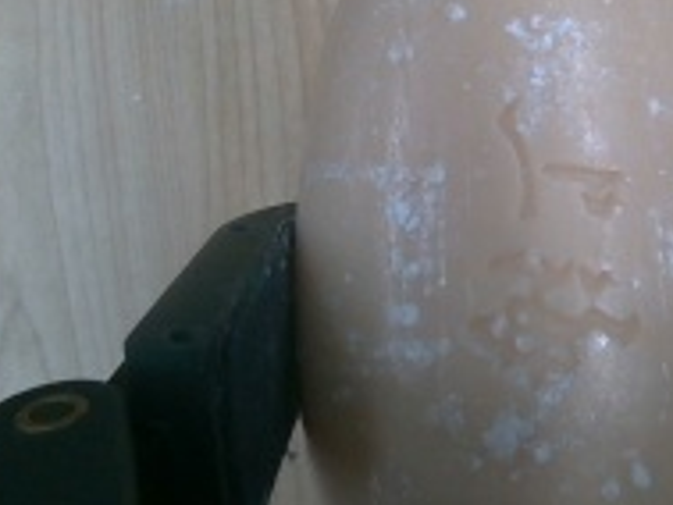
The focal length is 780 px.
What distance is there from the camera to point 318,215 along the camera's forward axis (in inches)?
3.36

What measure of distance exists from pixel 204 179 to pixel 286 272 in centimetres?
11.6

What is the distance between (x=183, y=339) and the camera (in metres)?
0.07

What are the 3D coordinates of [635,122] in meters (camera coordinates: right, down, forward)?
(0.030, -0.013, 0.073)

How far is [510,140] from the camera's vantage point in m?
0.07

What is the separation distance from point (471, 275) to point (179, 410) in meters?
0.03

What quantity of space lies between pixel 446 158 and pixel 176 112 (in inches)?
5.45

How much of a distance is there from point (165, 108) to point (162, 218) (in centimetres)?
2.8

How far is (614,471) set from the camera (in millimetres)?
72

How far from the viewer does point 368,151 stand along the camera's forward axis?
81 millimetres

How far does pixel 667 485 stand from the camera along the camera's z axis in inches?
2.86

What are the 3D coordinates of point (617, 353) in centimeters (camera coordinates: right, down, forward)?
(2.7, 1.0, 7.1)

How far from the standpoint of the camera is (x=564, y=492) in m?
0.07

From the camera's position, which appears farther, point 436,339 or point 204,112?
point 204,112

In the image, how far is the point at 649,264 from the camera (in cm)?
7.2

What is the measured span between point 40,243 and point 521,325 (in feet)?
0.52

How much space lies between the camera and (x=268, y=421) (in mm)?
82

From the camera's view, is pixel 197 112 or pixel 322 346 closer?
pixel 322 346

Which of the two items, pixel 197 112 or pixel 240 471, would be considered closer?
pixel 240 471

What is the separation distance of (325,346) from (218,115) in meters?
0.13

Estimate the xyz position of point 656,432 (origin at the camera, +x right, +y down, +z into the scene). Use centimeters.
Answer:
(3.1, 1.8, 7.2)
